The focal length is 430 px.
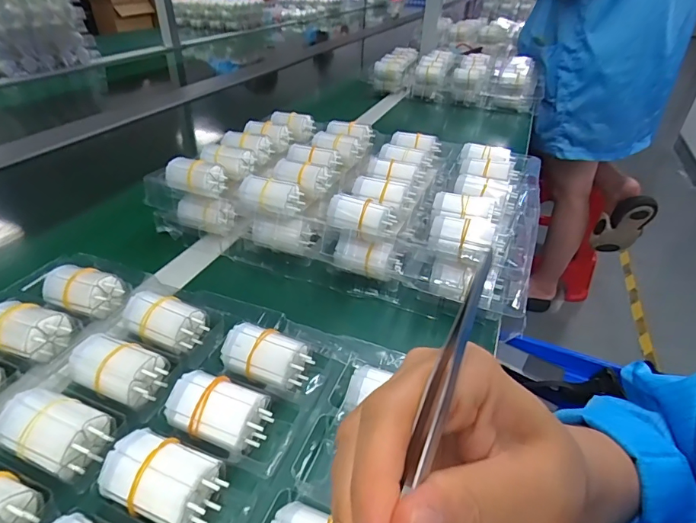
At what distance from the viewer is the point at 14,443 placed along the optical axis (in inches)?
10.10

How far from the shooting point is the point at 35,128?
1.127 m

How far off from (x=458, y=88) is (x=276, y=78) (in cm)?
133.0

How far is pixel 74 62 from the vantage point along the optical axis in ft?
3.744

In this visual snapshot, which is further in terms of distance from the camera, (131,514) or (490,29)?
(490,29)

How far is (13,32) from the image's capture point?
1.016m

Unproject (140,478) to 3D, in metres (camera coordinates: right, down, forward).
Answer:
(-0.113, 0.118, 0.233)

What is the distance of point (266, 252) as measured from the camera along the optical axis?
453mm

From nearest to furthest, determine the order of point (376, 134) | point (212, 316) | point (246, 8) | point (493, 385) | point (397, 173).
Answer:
point (493, 385)
point (212, 316)
point (397, 173)
point (376, 134)
point (246, 8)

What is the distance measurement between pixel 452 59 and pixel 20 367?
111.6 cm

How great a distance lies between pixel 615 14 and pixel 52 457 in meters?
1.337

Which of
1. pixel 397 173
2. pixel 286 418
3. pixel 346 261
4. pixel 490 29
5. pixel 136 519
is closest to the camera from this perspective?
pixel 136 519

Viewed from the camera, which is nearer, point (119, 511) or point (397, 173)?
point (119, 511)

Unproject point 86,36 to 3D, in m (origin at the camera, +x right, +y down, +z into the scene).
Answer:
(-0.709, -0.610, 1.163)

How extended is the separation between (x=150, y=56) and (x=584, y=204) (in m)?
1.445

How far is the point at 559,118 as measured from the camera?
1.130 metres

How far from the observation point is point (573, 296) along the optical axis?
4.852ft

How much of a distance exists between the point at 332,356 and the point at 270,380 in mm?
53

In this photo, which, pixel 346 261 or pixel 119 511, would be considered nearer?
pixel 119 511

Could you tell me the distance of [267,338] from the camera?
31.5 centimetres

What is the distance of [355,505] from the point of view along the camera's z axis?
127mm

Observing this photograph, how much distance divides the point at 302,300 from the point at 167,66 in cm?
127.8

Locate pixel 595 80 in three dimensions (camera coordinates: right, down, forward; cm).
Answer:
(63.2, -46.1, 109.4)
